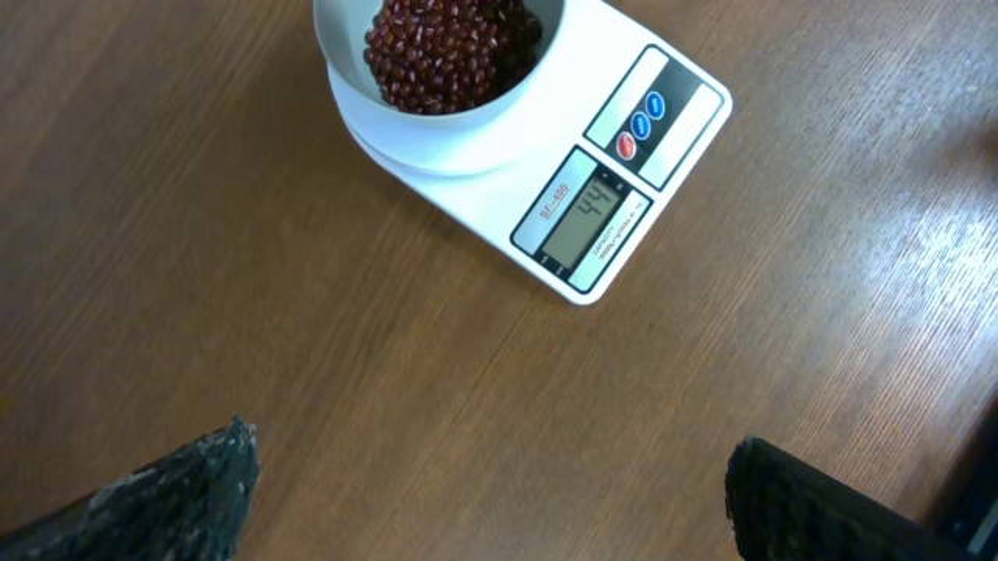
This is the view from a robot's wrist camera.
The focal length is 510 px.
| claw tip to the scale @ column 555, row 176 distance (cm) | 21.7 |
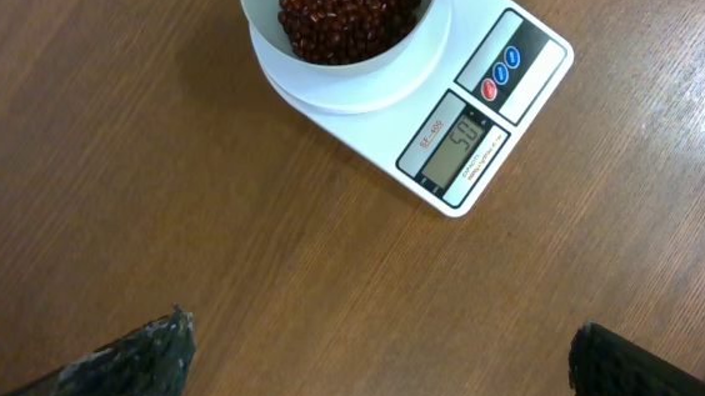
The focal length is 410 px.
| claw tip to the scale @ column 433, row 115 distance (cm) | 21.7 |
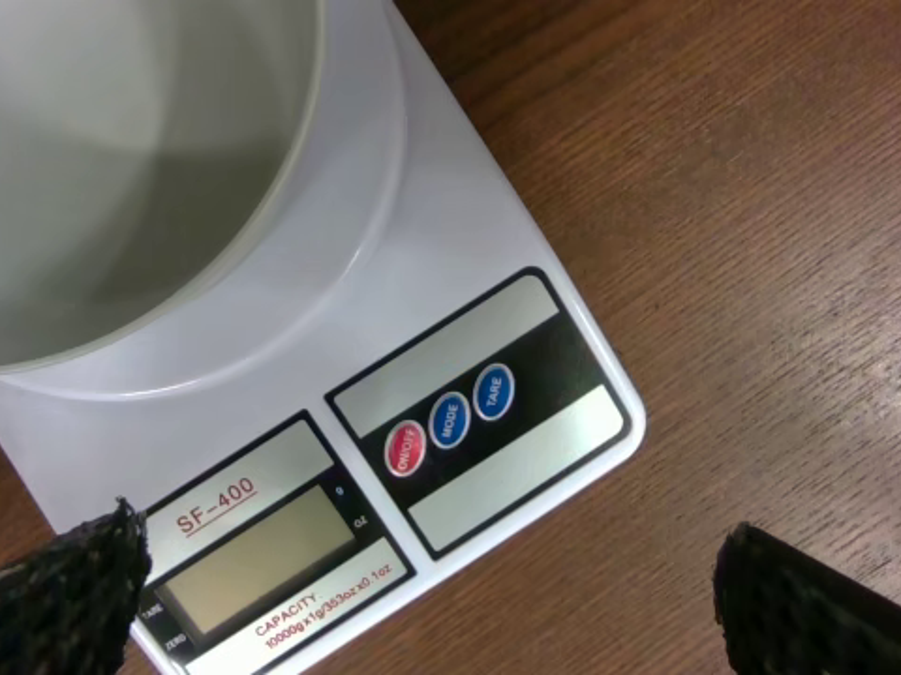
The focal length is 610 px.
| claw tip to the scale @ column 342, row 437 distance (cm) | 7.6 |
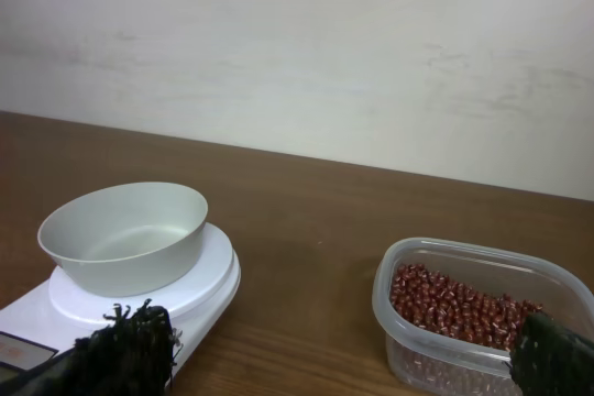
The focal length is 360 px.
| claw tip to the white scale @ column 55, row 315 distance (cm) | 29.6 |
